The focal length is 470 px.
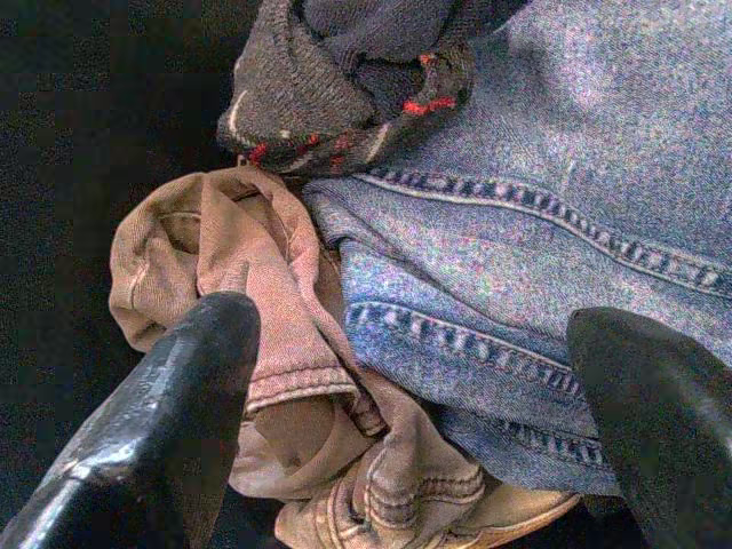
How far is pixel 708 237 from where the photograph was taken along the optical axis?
0.506 feet

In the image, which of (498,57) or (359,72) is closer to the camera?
(359,72)

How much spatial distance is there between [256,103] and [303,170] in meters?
0.031

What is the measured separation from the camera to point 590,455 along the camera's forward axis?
0.527ft

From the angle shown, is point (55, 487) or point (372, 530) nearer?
point (55, 487)

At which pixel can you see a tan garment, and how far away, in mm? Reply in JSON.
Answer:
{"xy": [276, 344], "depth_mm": 139}

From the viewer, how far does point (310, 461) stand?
149 millimetres

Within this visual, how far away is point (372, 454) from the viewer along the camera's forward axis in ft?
0.487

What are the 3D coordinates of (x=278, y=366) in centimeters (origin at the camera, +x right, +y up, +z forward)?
(-2.7, -2.7, 13.6)

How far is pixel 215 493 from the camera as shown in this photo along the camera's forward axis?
0.073 meters

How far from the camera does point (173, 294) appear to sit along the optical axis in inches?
6.05

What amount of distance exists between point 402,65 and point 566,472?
148 mm

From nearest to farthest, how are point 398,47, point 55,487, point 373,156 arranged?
point 55,487
point 398,47
point 373,156

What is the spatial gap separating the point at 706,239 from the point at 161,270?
0.598 feet

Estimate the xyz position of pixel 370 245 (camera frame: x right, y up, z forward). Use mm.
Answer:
(0, 10, 167)

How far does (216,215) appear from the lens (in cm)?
16.3

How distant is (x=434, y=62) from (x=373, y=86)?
0.021m

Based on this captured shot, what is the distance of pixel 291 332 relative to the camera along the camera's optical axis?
0.463ft
